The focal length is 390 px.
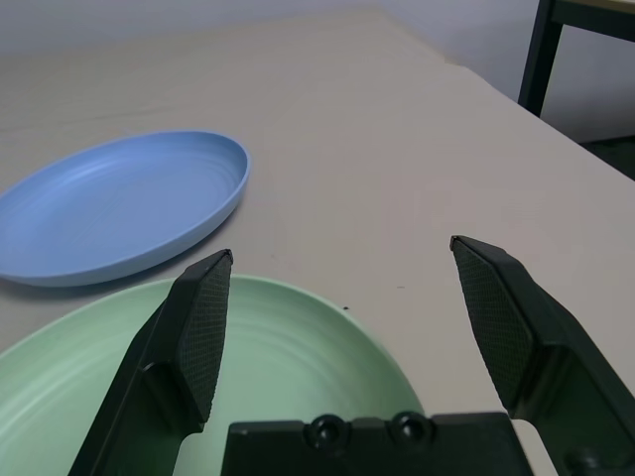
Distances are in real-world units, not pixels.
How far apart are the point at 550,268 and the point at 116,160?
345 millimetres

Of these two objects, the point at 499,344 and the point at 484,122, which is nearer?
the point at 499,344

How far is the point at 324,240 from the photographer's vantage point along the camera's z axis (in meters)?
0.25

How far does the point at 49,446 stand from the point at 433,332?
0.574ft

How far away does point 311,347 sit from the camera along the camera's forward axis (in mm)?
189

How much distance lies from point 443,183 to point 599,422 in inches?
9.60

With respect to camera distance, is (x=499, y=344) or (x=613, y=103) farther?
(x=613, y=103)

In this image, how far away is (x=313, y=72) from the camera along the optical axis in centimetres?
55.3

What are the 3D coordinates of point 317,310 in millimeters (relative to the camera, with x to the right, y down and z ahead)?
(2, 36, 194)

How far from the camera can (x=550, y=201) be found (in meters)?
0.26

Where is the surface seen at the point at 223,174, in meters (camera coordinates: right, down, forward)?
(-0.072, -0.051, 0.314)

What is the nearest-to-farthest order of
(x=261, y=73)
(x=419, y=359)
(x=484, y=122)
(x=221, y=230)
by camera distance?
(x=419, y=359) → (x=221, y=230) → (x=484, y=122) → (x=261, y=73)

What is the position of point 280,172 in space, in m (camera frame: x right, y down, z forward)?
(-0.027, -0.055, 0.329)

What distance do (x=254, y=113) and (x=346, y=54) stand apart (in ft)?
0.80

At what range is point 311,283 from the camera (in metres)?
0.22

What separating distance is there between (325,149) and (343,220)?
113 mm

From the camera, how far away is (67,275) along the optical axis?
0.21 meters

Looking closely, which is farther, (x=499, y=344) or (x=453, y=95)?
(x=453, y=95)

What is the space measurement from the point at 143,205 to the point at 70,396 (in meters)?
0.15

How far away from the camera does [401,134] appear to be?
1.205ft

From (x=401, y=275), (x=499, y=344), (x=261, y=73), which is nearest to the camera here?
(x=499, y=344)

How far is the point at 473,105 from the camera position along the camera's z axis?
1.319 ft

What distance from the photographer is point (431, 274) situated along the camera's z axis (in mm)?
220
